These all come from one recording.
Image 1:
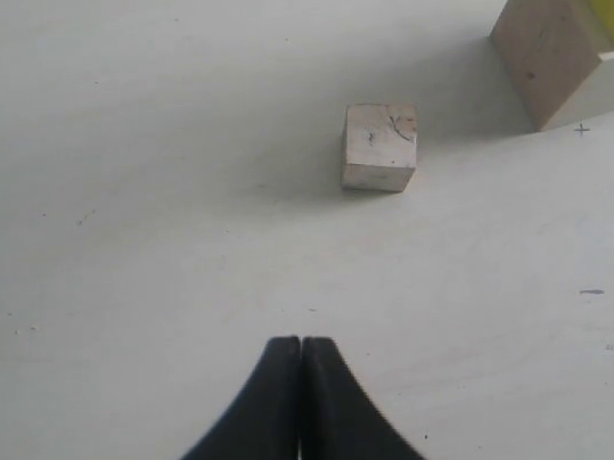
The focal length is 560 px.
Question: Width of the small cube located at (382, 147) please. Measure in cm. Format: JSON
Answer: {"result_cm": 4.1}

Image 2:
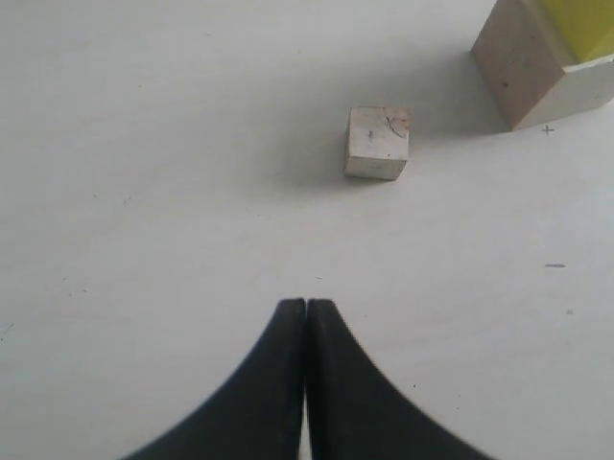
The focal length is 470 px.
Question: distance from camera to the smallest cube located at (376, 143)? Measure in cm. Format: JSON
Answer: {"result_cm": 31.8}

